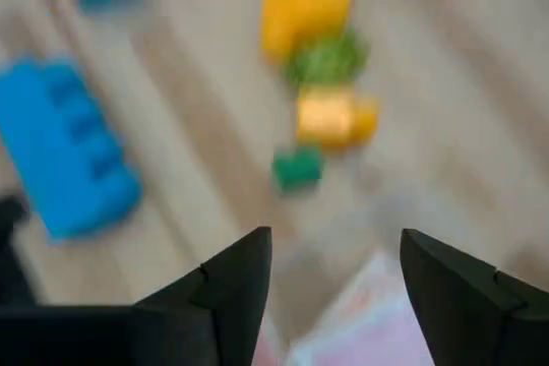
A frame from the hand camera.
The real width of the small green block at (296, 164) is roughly 0.033 meters.
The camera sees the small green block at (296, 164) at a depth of 0.220 meters.
